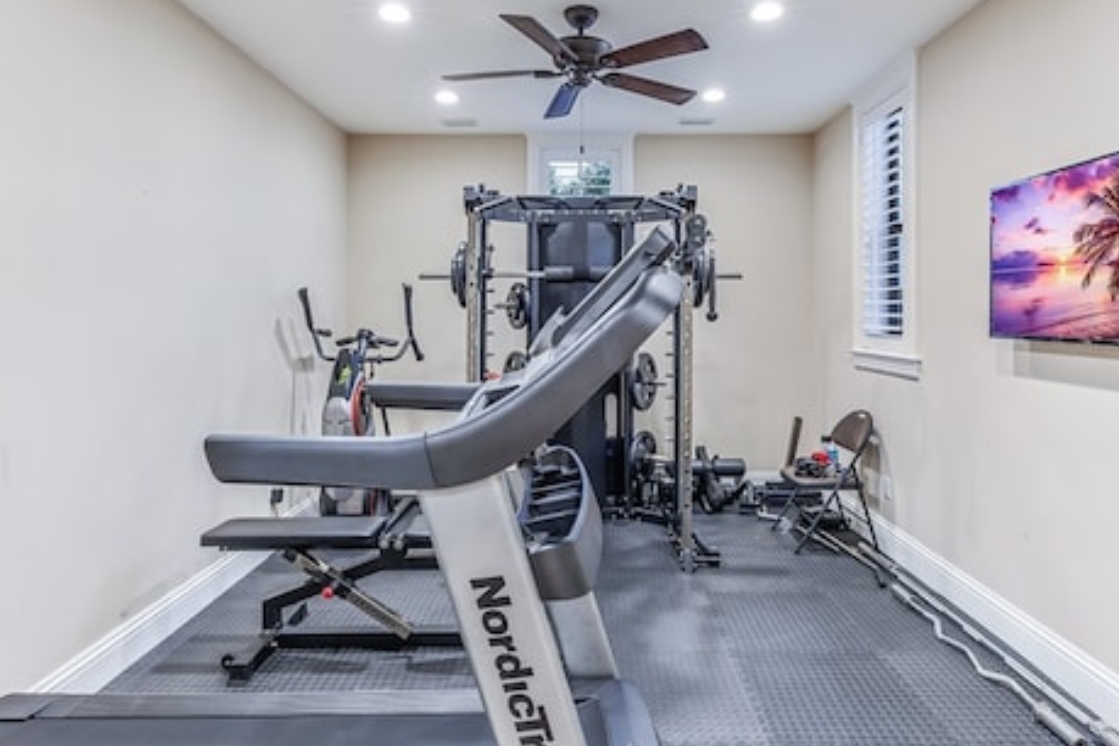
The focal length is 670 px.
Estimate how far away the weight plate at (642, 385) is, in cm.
385.7
